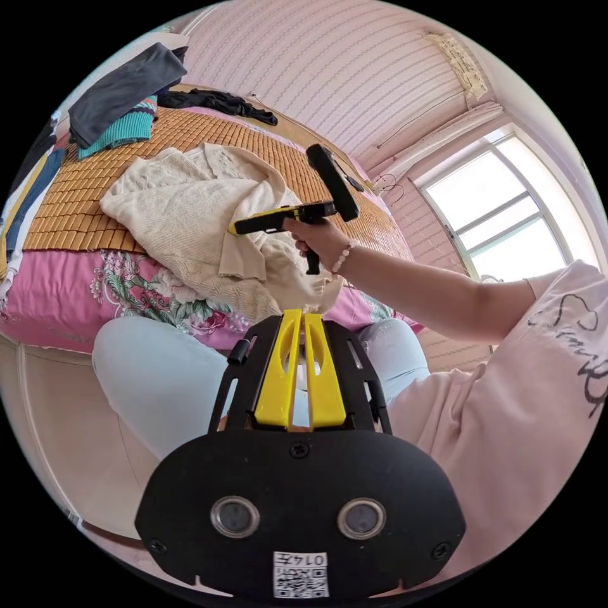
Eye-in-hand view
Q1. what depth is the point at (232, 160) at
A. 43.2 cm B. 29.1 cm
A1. A.

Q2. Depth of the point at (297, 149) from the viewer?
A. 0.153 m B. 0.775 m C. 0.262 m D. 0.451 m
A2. B.

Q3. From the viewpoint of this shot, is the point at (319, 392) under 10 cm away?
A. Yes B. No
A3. A.

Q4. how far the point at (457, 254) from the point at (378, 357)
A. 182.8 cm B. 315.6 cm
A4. A.

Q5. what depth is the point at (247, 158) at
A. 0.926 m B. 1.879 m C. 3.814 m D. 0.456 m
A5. D.

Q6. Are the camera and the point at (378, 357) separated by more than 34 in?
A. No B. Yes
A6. A.

